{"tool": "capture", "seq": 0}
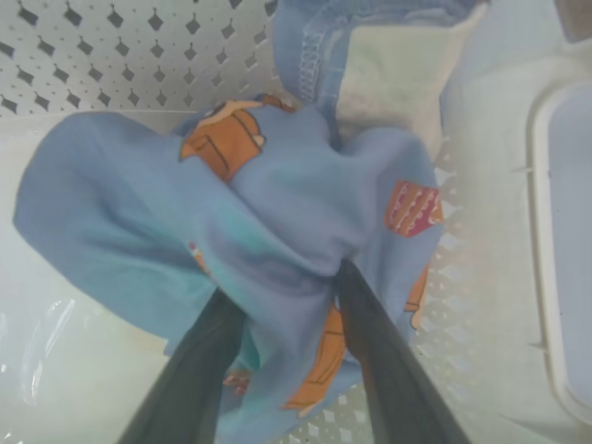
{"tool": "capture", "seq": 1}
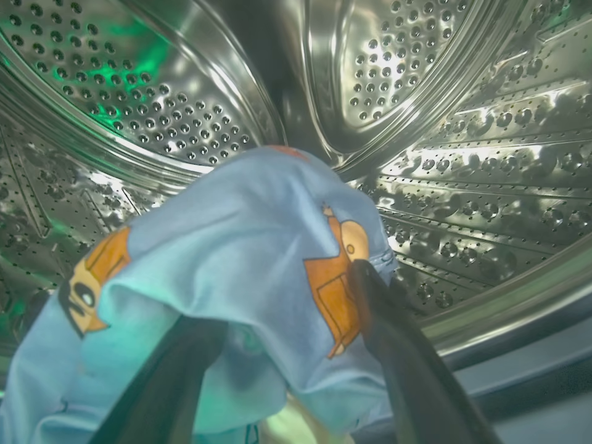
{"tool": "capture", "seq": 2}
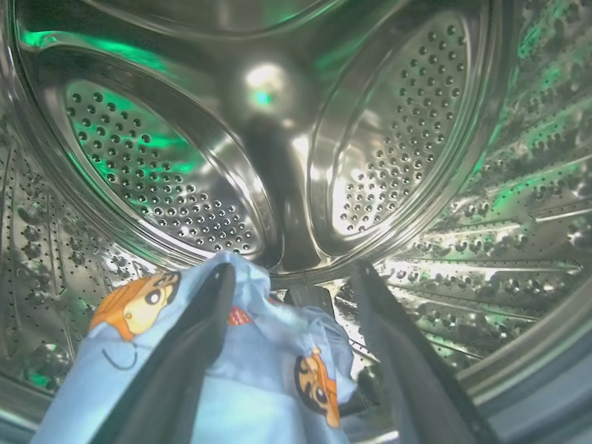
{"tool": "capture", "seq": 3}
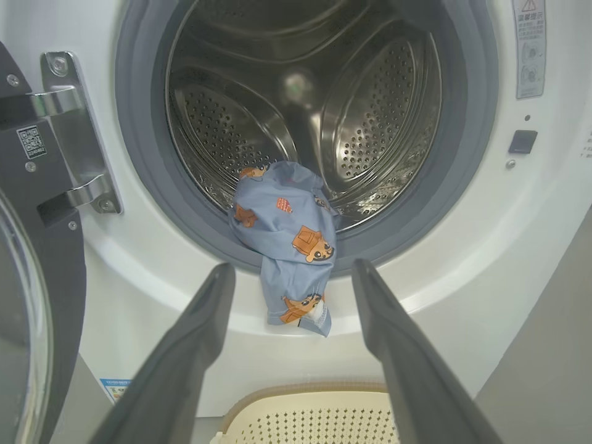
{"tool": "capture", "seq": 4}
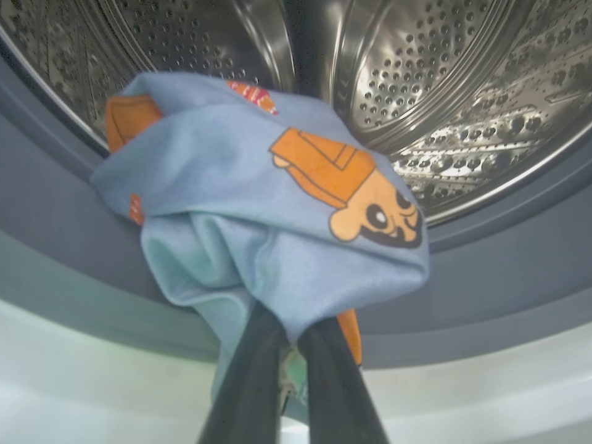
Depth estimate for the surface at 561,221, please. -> 132 mm
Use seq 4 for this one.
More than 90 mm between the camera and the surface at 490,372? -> yes
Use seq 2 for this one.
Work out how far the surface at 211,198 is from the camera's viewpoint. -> 396 mm
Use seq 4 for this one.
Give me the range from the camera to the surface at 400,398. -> 159 mm
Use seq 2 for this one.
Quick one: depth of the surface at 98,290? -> 314 mm
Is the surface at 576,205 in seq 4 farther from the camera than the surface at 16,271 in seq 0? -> no
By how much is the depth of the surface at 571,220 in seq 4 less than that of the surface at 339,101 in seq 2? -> 213 mm
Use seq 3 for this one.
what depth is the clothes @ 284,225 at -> 337 mm
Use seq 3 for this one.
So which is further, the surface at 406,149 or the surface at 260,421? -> the surface at 406,149
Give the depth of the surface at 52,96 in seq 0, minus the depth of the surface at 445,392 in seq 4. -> -37 mm
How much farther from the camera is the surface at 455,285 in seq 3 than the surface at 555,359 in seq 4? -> 206 mm
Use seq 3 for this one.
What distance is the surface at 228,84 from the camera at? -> 587 mm
